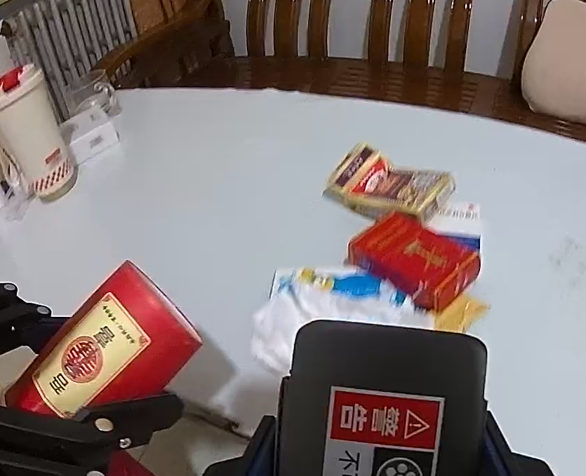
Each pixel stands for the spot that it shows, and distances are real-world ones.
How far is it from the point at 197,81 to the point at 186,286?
1256mm

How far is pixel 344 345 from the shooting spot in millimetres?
98

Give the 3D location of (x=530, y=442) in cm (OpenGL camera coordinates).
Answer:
(15.2, -12.9, -22.5)

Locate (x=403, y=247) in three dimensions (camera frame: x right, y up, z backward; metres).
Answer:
(0.081, -0.006, -0.311)

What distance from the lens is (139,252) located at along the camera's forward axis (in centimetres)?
43.2

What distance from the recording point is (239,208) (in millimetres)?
452

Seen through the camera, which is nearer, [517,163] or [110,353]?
[110,353]

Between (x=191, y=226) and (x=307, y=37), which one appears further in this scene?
(x=307, y=37)

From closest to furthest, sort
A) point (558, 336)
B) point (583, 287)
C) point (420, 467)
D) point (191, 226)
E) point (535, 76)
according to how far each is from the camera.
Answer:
1. point (420, 467)
2. point (558, 336)
3. point (583, 287)
4. point (191, 226)
5. point (535, 76)

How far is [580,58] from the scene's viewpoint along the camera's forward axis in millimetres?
874

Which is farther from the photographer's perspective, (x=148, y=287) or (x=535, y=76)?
(x=535, y=76)

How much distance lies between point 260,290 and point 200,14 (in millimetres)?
1371

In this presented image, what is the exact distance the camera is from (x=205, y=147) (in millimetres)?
565

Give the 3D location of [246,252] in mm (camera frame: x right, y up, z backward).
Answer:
(-43, -12, -401)

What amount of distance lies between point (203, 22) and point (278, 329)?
148.9 centimetres

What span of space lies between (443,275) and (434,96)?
3.147 ft

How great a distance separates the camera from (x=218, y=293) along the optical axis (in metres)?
0.370

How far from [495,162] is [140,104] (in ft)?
2.000

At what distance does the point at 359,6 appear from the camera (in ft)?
4.311

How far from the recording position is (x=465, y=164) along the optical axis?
455 millimetres

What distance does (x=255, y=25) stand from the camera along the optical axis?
1.456m

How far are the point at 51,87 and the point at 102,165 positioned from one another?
0.821m

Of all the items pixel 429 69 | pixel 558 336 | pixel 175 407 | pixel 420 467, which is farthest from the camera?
pixel 429 69
